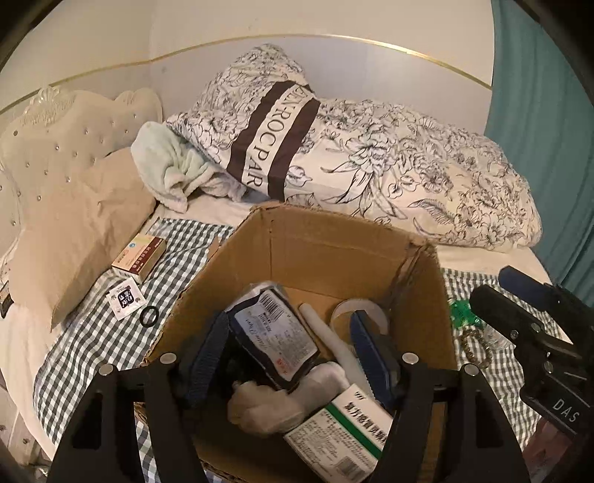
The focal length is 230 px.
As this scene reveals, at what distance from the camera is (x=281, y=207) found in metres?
0.281

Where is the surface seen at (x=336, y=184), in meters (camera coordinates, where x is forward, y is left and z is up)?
(0.426, -0.094, 0.138)

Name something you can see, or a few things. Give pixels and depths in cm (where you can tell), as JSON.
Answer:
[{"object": "black ring", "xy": [149, 316]}, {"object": "small sachet", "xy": [125, 300], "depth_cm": 31.6}, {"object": "orange-and-white carton", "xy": [140, 257], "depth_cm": 36.7}, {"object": "tape roll", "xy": [361, 304]}, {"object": "pale tube", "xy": [331, 335], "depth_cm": 27.4}, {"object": "crumpled cream lace cloth", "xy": [268, 405]}]

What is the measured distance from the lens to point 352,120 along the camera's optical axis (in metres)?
0.506

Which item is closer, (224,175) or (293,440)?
(293,440)

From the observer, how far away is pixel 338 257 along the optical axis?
0.300 m

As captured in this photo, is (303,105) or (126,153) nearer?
(303,105)

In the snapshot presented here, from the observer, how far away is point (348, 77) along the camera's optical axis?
0.838 m

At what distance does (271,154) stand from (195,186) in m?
0.244

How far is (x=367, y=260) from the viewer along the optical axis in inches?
11.27

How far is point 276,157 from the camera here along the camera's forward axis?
0.428 metres

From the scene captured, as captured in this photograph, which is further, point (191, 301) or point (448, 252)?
point (448, 252)

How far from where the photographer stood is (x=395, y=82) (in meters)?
0.782

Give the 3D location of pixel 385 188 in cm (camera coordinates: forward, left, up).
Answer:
(42.8, -20.1, 13.8)

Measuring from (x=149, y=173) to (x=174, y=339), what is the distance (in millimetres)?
487

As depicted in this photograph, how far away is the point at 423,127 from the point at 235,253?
682mm

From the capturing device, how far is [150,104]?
1.039 metres

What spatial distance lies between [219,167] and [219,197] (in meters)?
0.121
